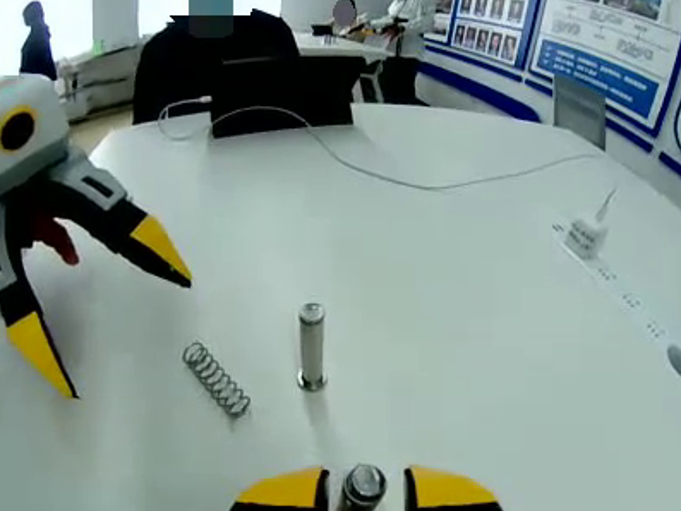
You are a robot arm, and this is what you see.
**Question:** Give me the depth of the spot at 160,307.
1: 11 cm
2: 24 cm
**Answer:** 2

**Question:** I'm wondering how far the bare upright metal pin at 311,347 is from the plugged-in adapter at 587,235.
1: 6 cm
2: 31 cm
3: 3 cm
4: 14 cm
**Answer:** 2

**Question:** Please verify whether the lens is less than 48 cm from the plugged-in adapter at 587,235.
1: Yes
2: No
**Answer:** 1

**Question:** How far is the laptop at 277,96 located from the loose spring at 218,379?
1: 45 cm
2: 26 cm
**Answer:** 1

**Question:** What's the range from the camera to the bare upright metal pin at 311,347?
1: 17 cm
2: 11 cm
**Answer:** 1

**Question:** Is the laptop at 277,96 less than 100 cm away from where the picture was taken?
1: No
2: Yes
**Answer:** 2

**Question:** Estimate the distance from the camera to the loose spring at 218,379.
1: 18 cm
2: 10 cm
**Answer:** 1

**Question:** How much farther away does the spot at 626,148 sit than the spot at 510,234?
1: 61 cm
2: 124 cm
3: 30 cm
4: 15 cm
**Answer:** 2

